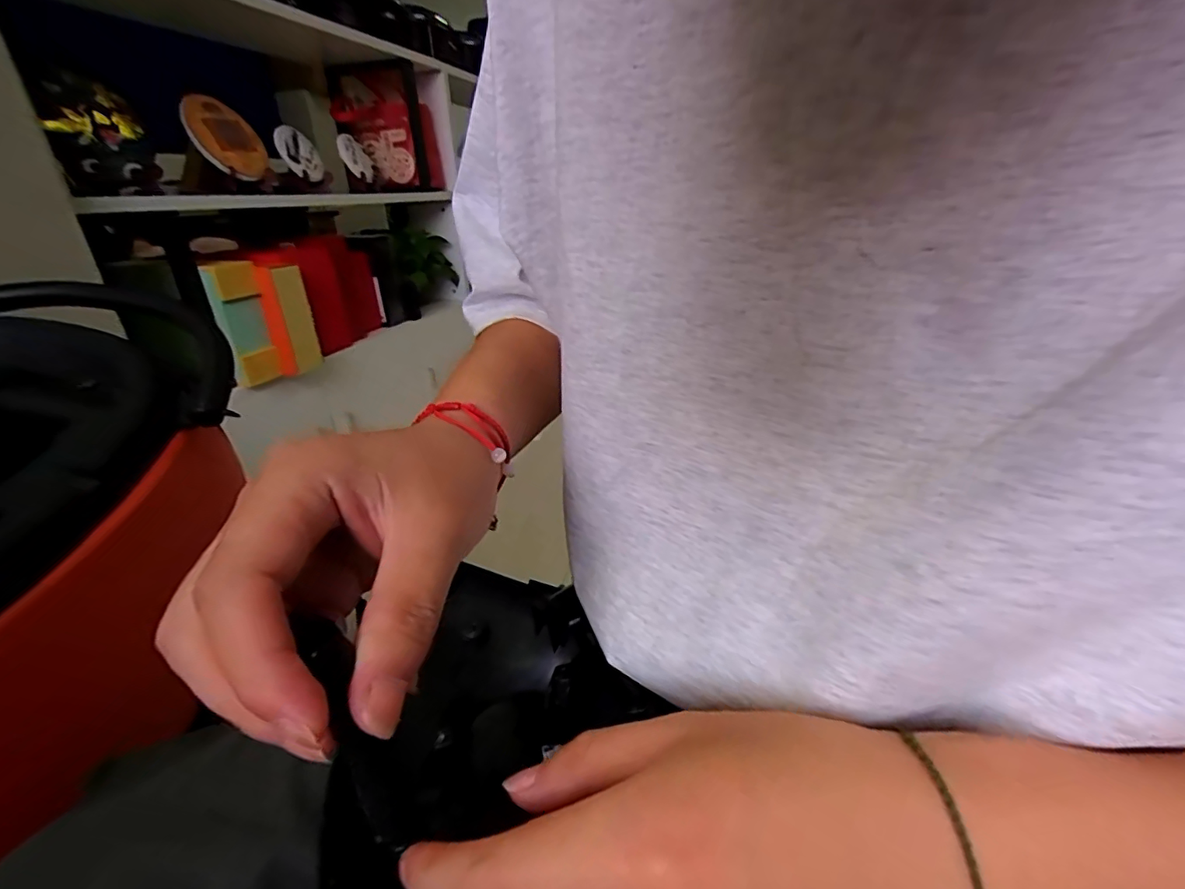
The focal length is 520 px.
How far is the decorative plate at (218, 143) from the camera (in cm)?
111.2
